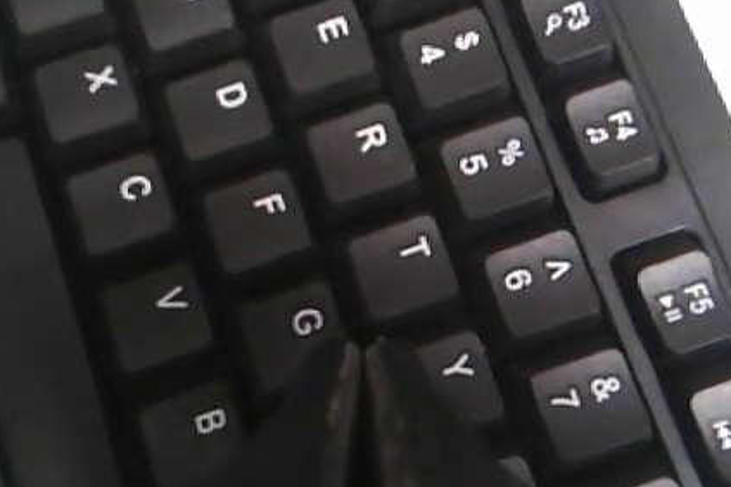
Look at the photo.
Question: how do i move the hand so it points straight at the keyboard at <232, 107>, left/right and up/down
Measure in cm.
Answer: 2.0 centimeters left, 4.1 centimeters up

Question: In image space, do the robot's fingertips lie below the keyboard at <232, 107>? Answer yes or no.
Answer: yes

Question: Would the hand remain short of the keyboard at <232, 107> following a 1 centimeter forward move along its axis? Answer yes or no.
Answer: yes

